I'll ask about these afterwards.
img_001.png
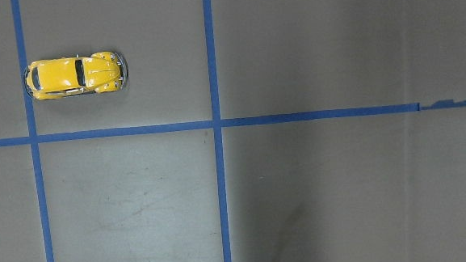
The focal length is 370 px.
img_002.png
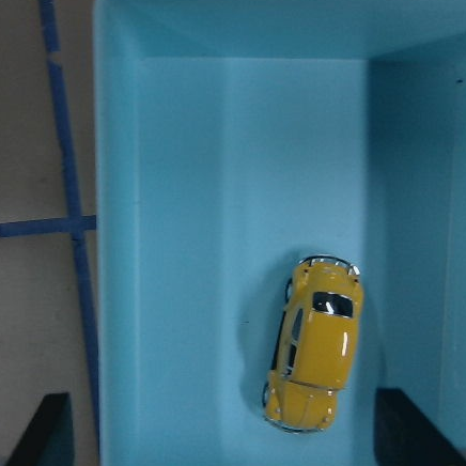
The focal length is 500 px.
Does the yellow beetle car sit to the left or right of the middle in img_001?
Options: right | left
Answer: left
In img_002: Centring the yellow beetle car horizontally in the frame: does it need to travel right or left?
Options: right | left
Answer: left
